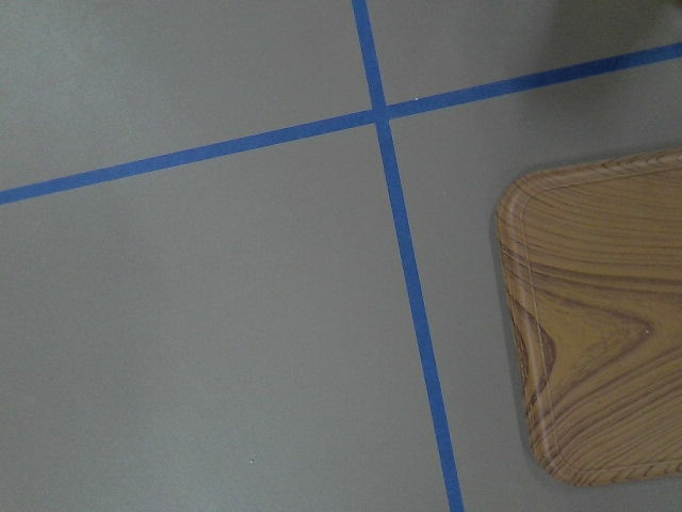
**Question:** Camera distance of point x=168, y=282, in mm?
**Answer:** Estimated at 368 mm.

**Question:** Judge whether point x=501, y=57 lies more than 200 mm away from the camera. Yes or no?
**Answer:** Yes.

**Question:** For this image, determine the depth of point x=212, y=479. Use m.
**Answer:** It's about 0.371 m away.

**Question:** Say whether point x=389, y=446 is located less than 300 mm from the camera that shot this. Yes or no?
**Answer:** No.

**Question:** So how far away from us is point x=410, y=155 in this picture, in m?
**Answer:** Close to 0.351 m.

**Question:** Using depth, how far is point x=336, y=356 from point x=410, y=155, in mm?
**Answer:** Best guess: 154 mm.

